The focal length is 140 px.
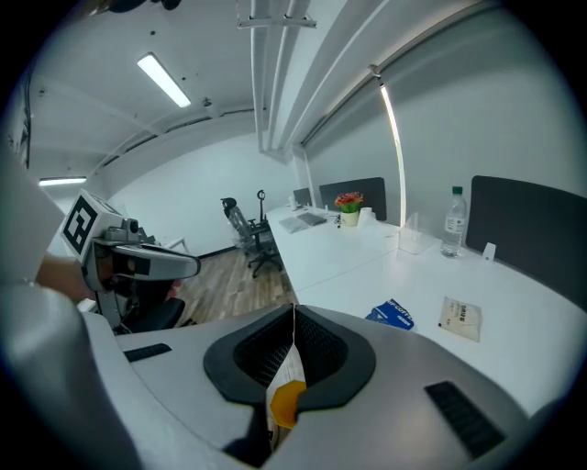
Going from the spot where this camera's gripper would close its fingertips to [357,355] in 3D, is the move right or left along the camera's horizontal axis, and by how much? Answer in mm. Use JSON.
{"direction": "right", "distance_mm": 32}

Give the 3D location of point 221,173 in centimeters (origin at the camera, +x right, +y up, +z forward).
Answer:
(-155.8, 137.9, 263.3)

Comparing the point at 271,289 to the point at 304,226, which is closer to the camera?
the point at 304,226

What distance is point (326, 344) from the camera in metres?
0.065

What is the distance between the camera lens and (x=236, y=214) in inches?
73.35

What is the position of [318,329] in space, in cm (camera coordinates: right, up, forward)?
(1.4, -5.3, 7.2)

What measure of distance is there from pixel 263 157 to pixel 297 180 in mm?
1101

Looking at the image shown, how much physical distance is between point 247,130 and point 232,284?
121.24 inches

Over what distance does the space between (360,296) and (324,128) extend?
183.5cm

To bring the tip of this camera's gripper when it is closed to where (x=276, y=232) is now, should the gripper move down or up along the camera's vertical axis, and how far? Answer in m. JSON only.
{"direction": "up", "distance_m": 0.094}

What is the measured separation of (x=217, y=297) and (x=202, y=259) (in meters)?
1.951

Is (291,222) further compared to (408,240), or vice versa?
(291,222)

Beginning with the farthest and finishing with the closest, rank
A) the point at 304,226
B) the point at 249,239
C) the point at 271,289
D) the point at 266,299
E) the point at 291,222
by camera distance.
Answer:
the point at 249,239 → the point at 271,289 → the point at 266,299 → the point at 291,222 → the point at 304,226

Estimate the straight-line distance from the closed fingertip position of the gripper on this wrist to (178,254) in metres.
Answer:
0.154

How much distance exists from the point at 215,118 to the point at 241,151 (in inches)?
40.03

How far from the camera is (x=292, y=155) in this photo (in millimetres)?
2266

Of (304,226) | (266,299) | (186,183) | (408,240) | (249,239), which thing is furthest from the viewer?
(186,183)

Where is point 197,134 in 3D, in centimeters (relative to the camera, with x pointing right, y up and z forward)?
(-211.8, 227.8, 226.5)

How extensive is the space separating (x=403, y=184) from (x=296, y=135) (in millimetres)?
1761

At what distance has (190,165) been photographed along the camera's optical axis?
2.414 metres

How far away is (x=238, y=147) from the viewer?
2.567m

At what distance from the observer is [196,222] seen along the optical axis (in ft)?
9.076

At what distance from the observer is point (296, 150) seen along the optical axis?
7.101 ft

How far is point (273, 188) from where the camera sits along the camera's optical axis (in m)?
2.956

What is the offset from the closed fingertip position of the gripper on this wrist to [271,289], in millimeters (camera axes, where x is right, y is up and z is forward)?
(-268, -557, 1476)

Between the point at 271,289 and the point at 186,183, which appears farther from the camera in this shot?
the point at 186,183

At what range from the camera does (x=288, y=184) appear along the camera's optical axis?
2.999 meters
